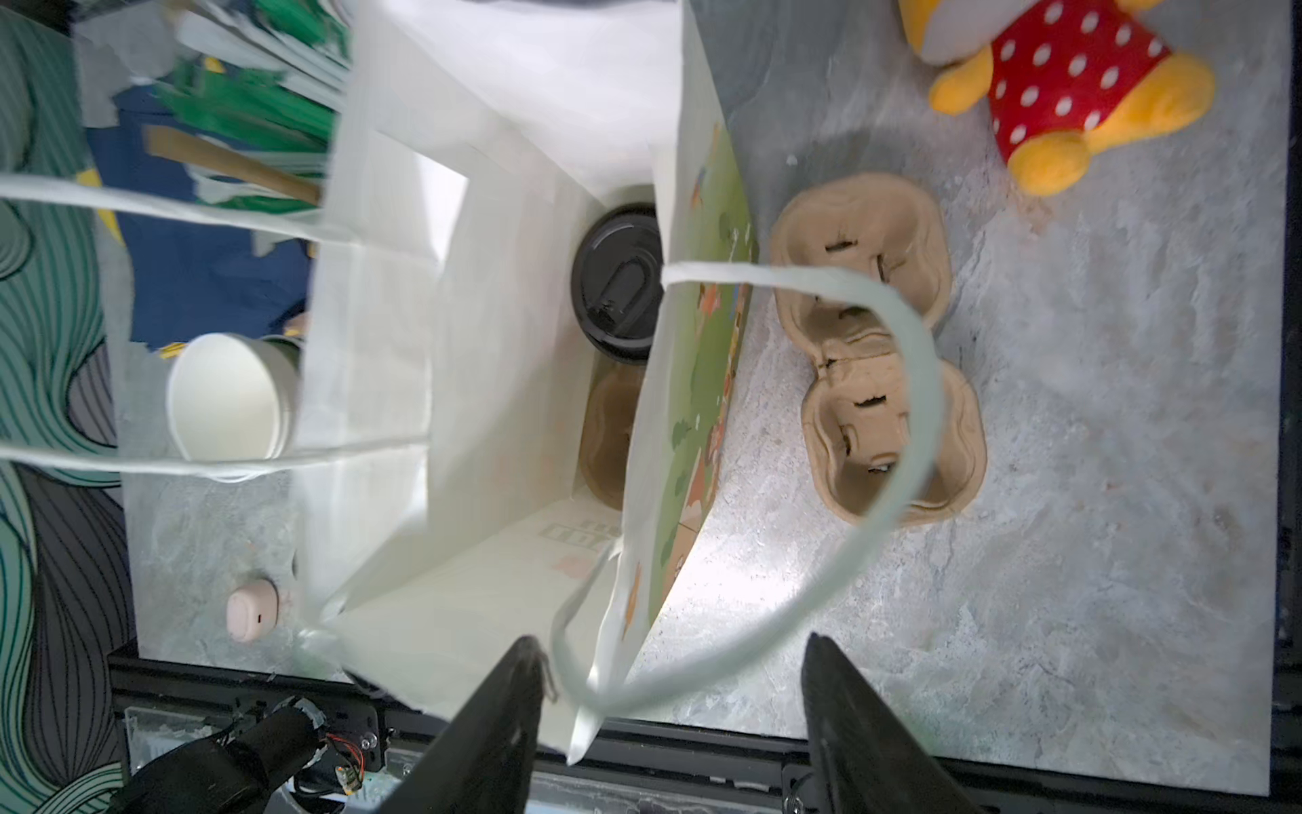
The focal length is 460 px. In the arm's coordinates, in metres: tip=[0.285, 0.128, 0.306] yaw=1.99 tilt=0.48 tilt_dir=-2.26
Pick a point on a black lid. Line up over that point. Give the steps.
Black lid: pixel (617, 289)
Going straight down, the gripper lands at: (746, 449)
Offset right in the picture: about -0.066 m
Offset up in the picture: about 0.104 m
Picture right, in the arm's axes = (cos(yaw), sin(yaw)) = (cos(1.99), sin(1.99)) = (-0.407, 0.913)
Picture up, in the arm's axes = (-sin(yaw), cos(yaw)) = (-0.913, -0.407)
Move = offset right * picture right + offset up * picture up = -0.066 * (-0.407, 0.913) + 0.104 * (-0.913, -0.407) = (-0.068, -0.103) m
Target = tip + move = (0.285, 0.128) + (-0.068, -0.103) = (0.217, 0.025) m
Length of the move = sqrt((-0.068)^2 + (-0.103)^2) = 0.123 m
Lined up to begin with (within 0.02 m)? 0.123 >= 0.02, so no
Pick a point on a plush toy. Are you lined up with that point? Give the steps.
Plush toy: pixel (1087, 86)
Going straight down, the gripper lands at: (746, 449)
Offset right in the picture: about 0.203 m
Offset up in the picture: about 0.217 m
Picture right, in the arm's axes = (cos(yaw), sin(yaw)) = (cos(1.99), sin(1.99)) = (-0.407, 0.913)
Picture up, in the arm's axes = (-sin(yaw), cos(yaw)) = (-0.913, -0.407)
Move = offset right * picture right + offset up * picture up = 0.203 * (-0.407, 0.913) + 0.217 * (-0.913, -0.407) = (-0.281, 0.097) m
Target = tip + move = (0.285, 0.128) + (-0.281, 0.097) = (0.004, 0.225) m
Length of the move = sqrt((-0.281)^2 + 0.097^2) = 0.297 m
Lined up (within 0.02 m)? 0.297 >= 0.02, so no
